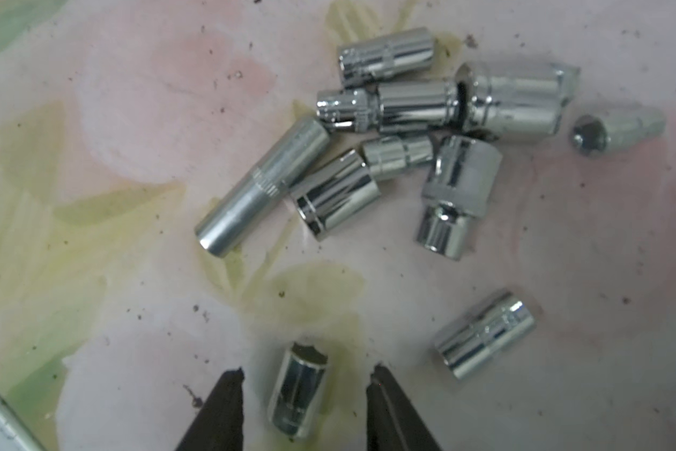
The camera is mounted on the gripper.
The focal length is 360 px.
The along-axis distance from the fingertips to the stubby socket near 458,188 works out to 2.2 cm.
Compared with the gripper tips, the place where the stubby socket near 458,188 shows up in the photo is higher.
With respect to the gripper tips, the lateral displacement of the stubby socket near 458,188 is 4.0 cm right.
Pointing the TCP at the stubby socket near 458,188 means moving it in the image up.
